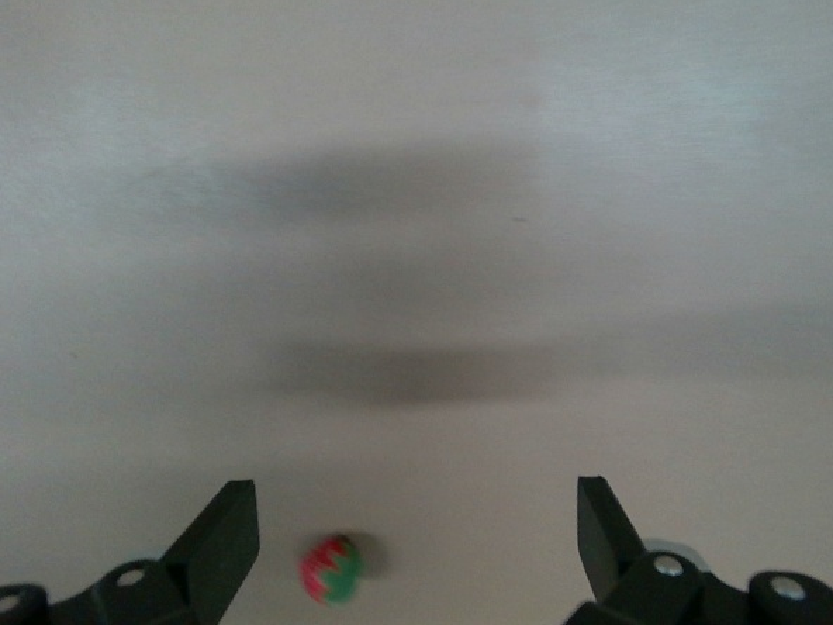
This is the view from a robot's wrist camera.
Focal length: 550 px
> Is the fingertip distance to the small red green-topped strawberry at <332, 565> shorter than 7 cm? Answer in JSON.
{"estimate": false}
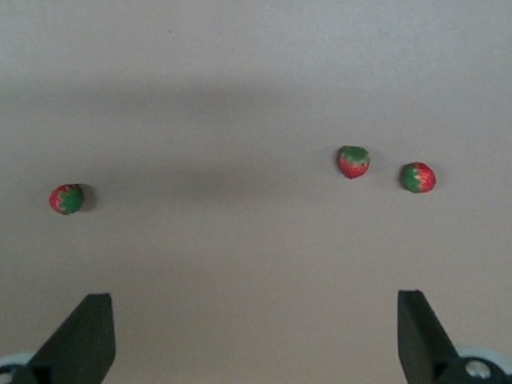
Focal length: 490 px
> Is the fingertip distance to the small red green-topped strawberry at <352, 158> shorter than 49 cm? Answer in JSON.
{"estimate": true}
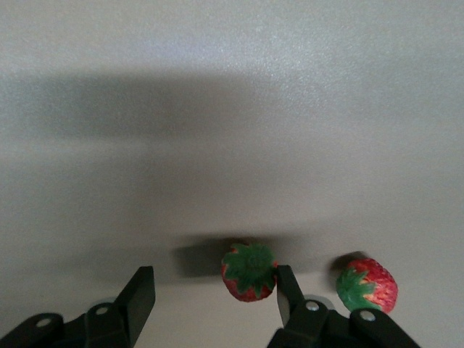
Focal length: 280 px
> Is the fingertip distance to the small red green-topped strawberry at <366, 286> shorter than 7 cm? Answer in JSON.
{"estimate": false}
